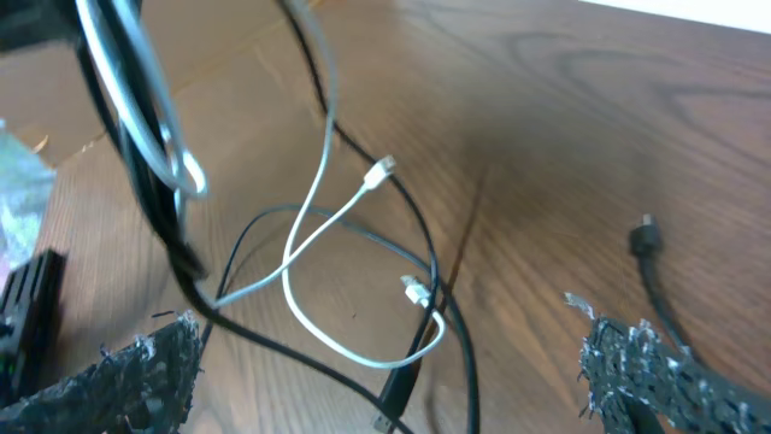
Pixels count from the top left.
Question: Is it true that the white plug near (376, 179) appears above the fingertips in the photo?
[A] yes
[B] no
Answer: [A] yes

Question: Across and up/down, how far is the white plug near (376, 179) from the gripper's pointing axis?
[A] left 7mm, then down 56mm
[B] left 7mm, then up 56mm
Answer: [A] left 7mm, then down 56mm

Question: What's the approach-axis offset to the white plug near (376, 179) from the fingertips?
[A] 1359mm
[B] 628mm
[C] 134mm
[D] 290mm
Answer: [D] 290mm

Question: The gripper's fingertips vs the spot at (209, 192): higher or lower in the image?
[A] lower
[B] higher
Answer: [A] lower

